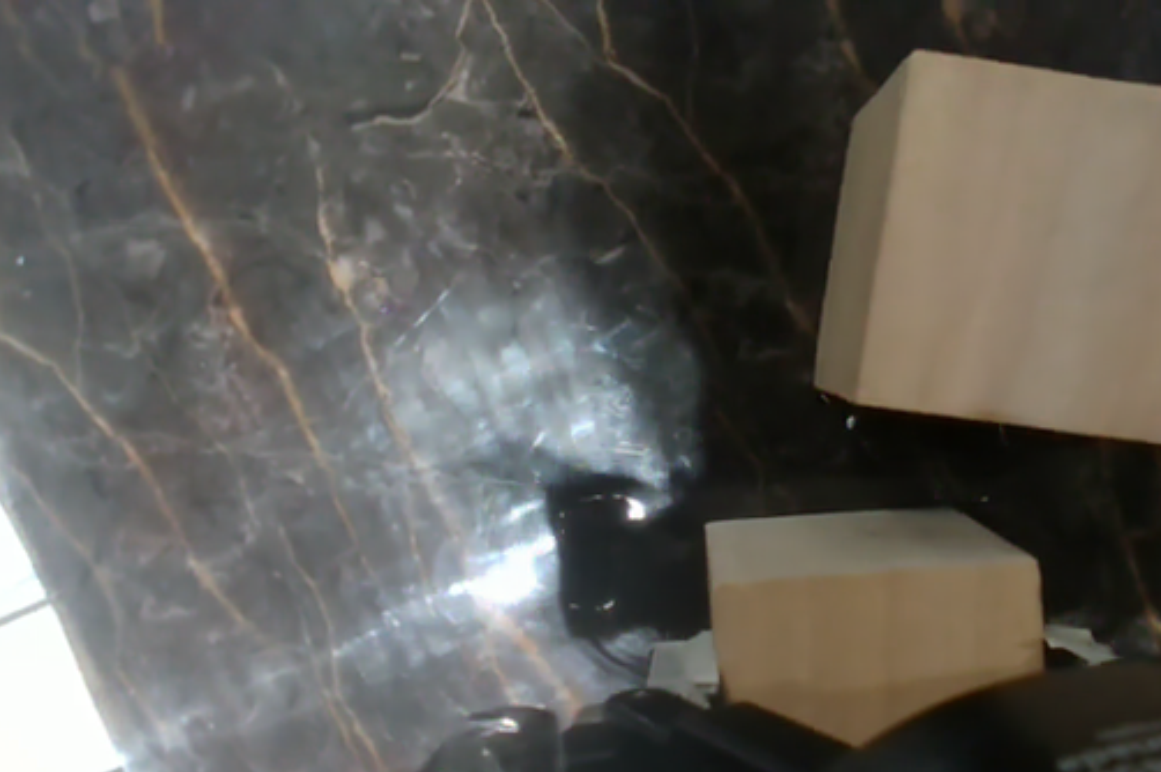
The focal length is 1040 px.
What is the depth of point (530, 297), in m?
0.23
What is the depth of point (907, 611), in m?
0.17
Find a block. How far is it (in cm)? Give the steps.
Location: (1039, 181)
Edges: (1002, 421), (1054, 73)
Span in the image = sqrt((1054 - 1002)^2 + (421 - 73)^2) = 352 px
Actual span ≈ 5.9 cm
Depth = focal length * actual span / span in the image = 1040 * 5.9 / 352 = 17.4 cm
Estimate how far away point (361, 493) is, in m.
0.24
